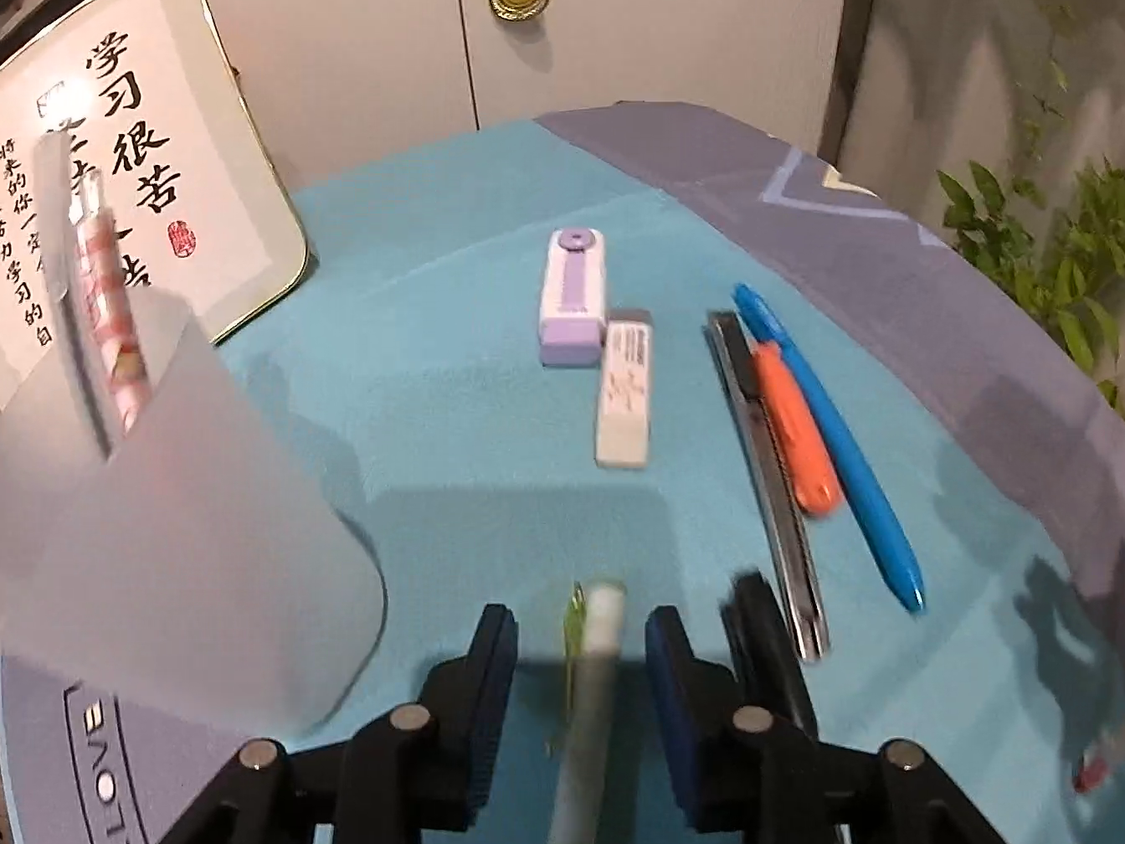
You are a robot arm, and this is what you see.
### Someone faces the lens and wants the green-and-white pen near 583,750. Starting from the black marker near 758,623, which way should they reach, their left or right?
right

### After turning this image 90 degrees to the right, is the black marker near 758,623 in the bottom or top half?
bottom

### Sweeping a sheet leftward across the whole view, which ends up covered first: the white eraser or the blue pen near 841,440?
the blue pen

### Does a push to the left in the image carry the green-and-white pen near 583,750 away from or toward the orange marker near 792,431?
away from

### Moving from the purple correction tape to the orange marker near 792,431, does the horizontal pixel coordinate increase?
yes

### Suppose the image is rotated 180 degrees. Which of the purple correction tape or the blue pen near 841,440 would end up nearer the bottom edge?
the purple correction tape

